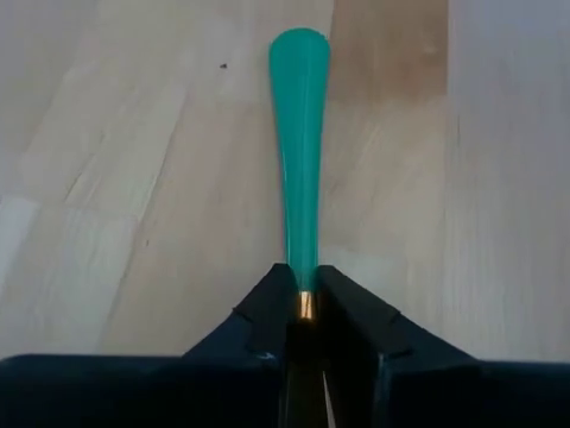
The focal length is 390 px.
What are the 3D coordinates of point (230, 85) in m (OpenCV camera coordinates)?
(-0.020, -0.046, 0.137)

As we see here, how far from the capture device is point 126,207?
0.12 meters

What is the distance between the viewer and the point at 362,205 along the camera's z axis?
12.4 cm

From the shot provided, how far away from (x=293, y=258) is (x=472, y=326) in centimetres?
5.5

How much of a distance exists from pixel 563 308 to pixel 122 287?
12.8cm

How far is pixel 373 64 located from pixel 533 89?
0.199 feet

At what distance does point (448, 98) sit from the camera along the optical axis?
145 mm

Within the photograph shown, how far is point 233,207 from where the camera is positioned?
0.383ft

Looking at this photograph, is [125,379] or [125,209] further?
[125,209]

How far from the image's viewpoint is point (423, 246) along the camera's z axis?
4.76 inches

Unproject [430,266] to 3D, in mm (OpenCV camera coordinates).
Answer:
(43, 16, 118)

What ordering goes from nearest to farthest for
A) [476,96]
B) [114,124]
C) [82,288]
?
[82,288] → [114,124] → [476,96]

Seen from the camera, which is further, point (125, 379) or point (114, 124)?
point (114, 124)

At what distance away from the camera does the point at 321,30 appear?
0.497 ft

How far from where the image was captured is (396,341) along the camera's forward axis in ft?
0.21

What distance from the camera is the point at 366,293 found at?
8.7 centimetres

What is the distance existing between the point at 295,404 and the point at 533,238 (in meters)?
0.09

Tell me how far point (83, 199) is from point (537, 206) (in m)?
0.14

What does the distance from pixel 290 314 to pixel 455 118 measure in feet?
0.33

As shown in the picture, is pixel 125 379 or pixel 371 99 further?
pixel 371 99

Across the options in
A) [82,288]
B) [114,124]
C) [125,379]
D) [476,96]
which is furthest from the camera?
[476,96]

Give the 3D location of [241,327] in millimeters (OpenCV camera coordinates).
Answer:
(-8, 20, 67)

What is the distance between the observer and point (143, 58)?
0.14 m
